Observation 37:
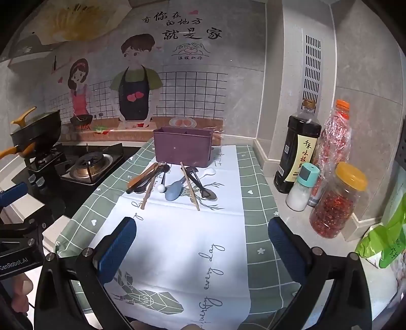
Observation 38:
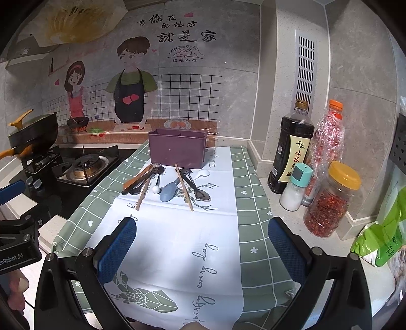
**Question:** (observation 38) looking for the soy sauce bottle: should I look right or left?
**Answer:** right

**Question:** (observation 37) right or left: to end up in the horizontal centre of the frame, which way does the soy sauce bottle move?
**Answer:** left

